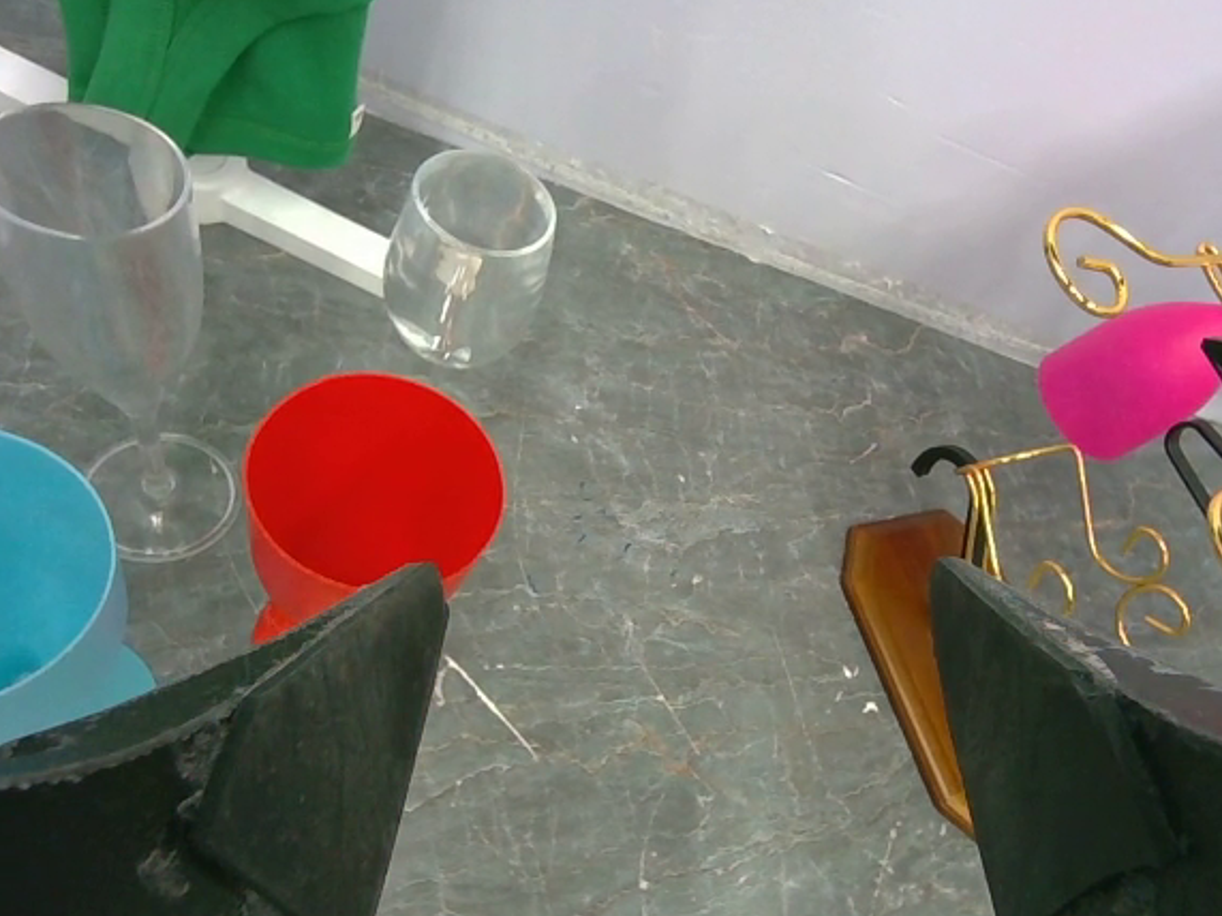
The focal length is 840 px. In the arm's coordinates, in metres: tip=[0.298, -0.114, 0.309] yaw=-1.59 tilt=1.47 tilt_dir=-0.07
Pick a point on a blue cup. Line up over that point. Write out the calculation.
Blue cup: at (41, 581)
Going straight down, the gripper lands at: (412, 842)
Gap right in the image ≈ -0.149 m
Gap up in the image ≈ 0.062 m
Image right, in the arm's axes = (cos(yaw), sin(yaw)) = (cos(-1.59), sin(-1.59)) = (-0.019, -1.000)
Image up, in the arm's axes = (-sin(yaw), cos(yaw)) = (1.000, -0.019)
Move = gap right · image right + gap up · image up = -0.149 · (-0.019, -1.000) + 0.062 · (1.000, -0.019) = (0.065, 0.148) m
Goal = tip + move = (0.298, -0.114) + (0.065, 0.148) = (0.363, 0.034) m
Distance to move = √(0.065² + 0.148²) = 0.162 m
Lined up before the move (within 0.02 m)? 0.162 ≥ 0.02, so no
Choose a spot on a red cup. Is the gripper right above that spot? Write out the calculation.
Red cup: at (375, 484)
Going straight down, the gripper lands at: (412, 842)
Gap right in the image ≈ -0.050 m
Gap up in the image ≈ 0.117 m
Image right, in the arm's axes = (cos(yaw), sin(yaw)) = (cos(-1.59), sin(-1.59)) = (-0.019, -1.000)
Image up, in the arm's axes = (-sin(yaw), cos(yaw)) = (1.000, -0.019)
Move = gap right · image right + gap up · image up = -0.050 · (-0.019, -1.000) + 0.117 · (1.000, -0.019) = (0.118, 0.048) m
Goal = tip + move = (0.298, -0.114) + (0.118, 0.048) = (0.416, -0.066) m
Distance to move = √(0.118² + 0.048²) = 0.127 m
Lined up (within 0.02 m)? 0.127 ≥ 0.02, so no
